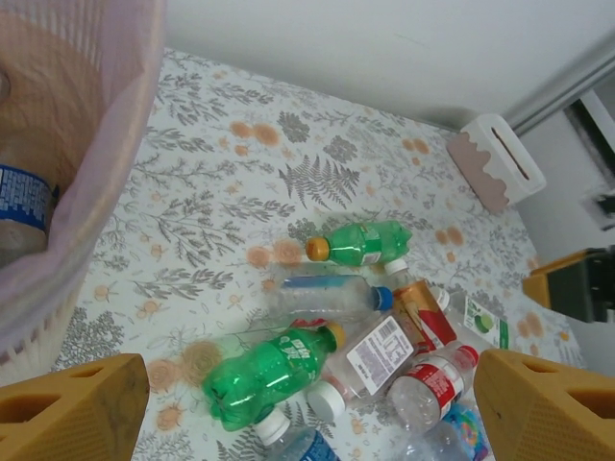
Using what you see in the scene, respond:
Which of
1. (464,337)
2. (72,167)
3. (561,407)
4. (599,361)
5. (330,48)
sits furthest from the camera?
(599,361)

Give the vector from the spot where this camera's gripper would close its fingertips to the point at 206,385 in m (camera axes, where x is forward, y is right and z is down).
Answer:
(0.253, -0.091, 0.108)

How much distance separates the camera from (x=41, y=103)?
28.0cm

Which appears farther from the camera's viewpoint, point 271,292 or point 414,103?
point 414,103

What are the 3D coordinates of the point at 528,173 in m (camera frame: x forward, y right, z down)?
(0.772, 0.462, -0.118)

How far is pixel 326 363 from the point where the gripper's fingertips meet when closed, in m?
0.345

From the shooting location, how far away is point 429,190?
28.12 inches

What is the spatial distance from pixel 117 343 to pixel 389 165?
0.522 meters

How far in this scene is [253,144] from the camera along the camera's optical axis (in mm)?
549

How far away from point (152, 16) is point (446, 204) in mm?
671

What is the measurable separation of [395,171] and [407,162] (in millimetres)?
52

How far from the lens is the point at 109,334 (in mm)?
354

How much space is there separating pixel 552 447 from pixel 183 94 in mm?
556

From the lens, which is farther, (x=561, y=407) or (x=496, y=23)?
(x=496, y=23)

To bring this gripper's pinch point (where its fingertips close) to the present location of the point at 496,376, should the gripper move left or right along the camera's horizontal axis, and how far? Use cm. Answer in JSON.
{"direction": "right", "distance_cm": 4.1}

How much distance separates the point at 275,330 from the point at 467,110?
2.450 ft

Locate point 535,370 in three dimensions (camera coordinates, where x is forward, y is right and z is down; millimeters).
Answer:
(79, 49, 29)

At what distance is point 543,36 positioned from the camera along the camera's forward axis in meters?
0.730

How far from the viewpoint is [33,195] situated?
0.272m

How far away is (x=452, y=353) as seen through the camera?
19.25 inches

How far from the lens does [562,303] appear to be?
1.198 feet

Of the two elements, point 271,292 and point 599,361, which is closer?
point 271,292

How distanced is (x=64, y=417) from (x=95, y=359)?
12.76 inches

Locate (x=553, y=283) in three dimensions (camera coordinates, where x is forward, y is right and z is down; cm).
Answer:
(36.8, 24.5, 5.2)

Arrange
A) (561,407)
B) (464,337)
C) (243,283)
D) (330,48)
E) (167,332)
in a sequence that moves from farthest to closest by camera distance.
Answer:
1. (330,48)
2. (464,337)
3. (243,283)
4. (167,332)
5. (561,407)

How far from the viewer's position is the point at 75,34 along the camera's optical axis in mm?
256

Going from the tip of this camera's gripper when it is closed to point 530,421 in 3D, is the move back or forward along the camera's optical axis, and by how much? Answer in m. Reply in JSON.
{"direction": "back", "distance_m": 0.021}
